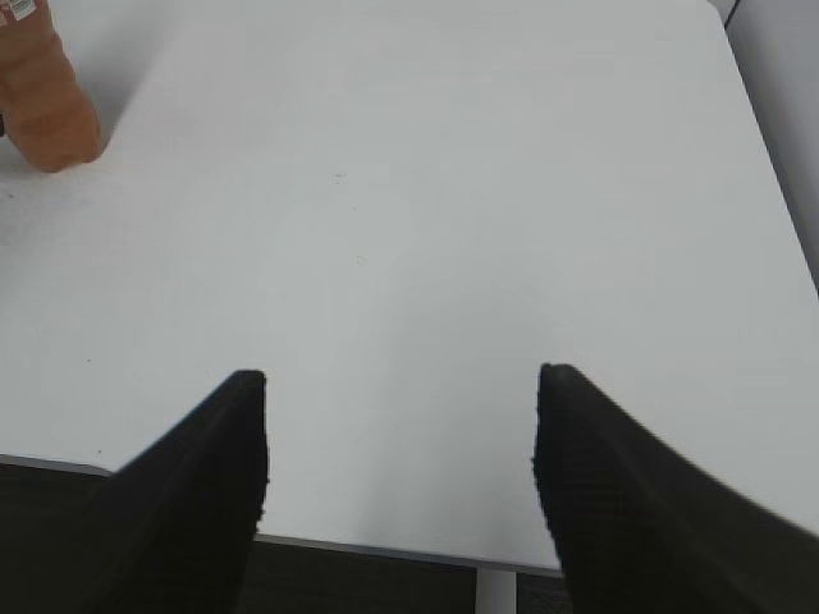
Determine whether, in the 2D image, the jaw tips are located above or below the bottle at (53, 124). Below.
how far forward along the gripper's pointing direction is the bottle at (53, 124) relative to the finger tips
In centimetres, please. Roughly 35 centimetres.
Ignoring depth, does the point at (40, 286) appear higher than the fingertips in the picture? Yes.
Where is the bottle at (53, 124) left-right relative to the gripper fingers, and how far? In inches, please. 9 inches to the left.
